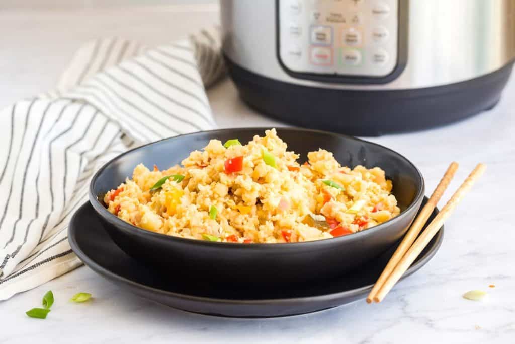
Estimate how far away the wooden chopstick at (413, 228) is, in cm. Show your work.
Edges: (457, 162), (369, 302)
Physical size ≈ 12.5 cm
Size in pixels = √((457 - 369)² + (302 - 162)²) = 165 px
Focal length ≈ 1380 px
Distance = focal length · physical size / size in pixels = 1380 · 12.5 / 165 = 104.5 cm
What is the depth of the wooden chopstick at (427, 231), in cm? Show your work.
Edges: (484, 164), (374, 301)
Physical size ≈ 13.1 cm
Size in pixels = √((484 - 374)² + (301 - 164)²) = 176 px
Distance = focal length · physical size / size in pixels = 1380 · 13.1 / 176 = 102.7 cm
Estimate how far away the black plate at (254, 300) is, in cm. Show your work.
Edges: (67, 234), (428, 260)
Physical size ≈ 26.1 cm
Size in pixels = √((428 - 67)² + (260 - 234)²) = 362 px
Distance = focal length · physical size / size in pixels = 1380 · 26.1 / 362 = 99.5 cm
